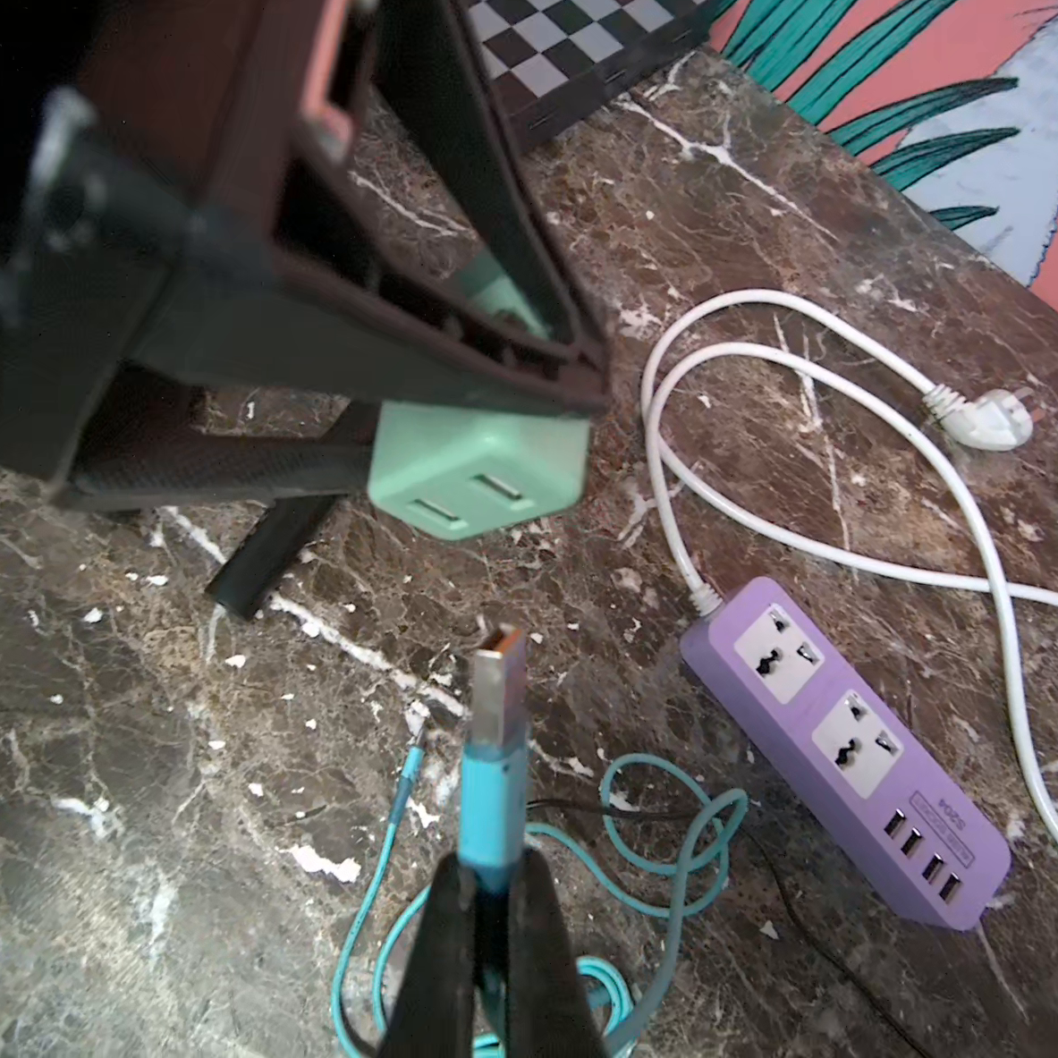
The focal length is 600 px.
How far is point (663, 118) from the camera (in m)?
0.444
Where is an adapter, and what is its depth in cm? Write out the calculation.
Location: (868, 780)
Edge pixels: (804, 801), (897, 719)
Apparent span = sqrt((897 - 804)^2 + (801 - 719)^2) = 124 px
Real span: about 5.6 cm
Distance = focal length * real span / apparent span = 600 * 5.6 / 124 = 27.1 cm
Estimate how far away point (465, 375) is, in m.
0.080
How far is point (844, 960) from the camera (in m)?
0.274
